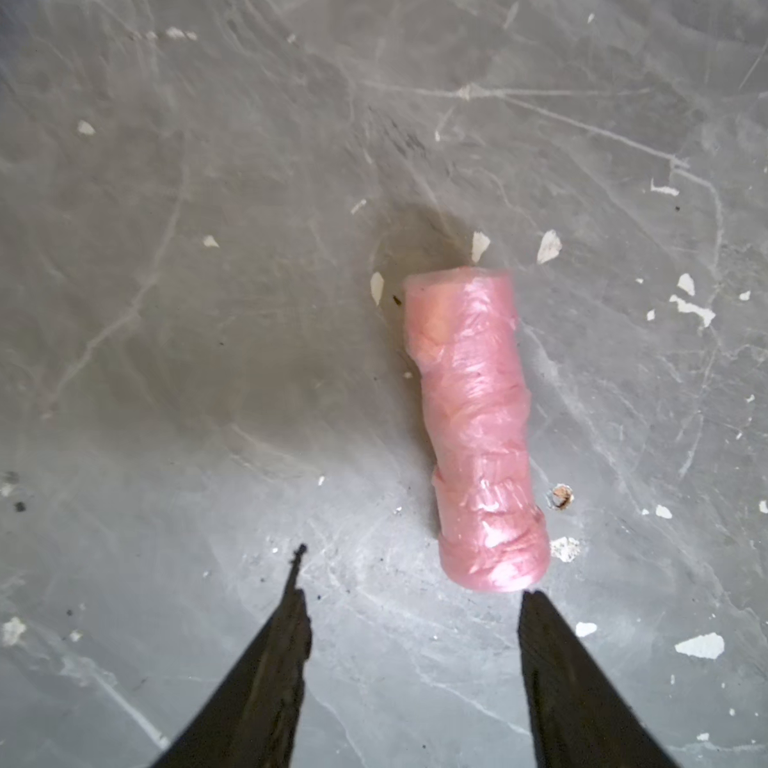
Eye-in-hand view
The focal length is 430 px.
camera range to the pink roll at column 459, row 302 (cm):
13.1
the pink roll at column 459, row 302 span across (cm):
3.2
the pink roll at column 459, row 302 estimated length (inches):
3.9
